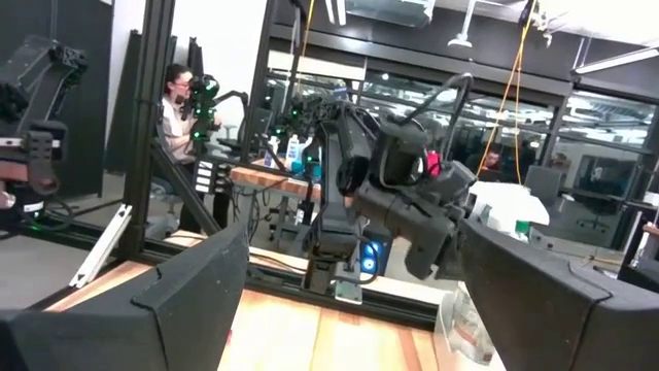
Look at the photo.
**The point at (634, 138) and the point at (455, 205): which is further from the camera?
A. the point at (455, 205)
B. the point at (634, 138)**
B.

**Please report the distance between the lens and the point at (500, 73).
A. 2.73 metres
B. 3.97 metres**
B.

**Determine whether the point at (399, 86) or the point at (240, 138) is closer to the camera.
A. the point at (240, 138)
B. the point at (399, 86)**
A.

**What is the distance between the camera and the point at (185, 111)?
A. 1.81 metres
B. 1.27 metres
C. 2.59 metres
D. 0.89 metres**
A.

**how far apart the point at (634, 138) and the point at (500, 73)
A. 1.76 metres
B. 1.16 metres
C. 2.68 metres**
A.

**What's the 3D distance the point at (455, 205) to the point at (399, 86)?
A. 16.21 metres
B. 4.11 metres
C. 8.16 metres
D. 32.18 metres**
B.

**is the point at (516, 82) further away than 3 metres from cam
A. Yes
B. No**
A.

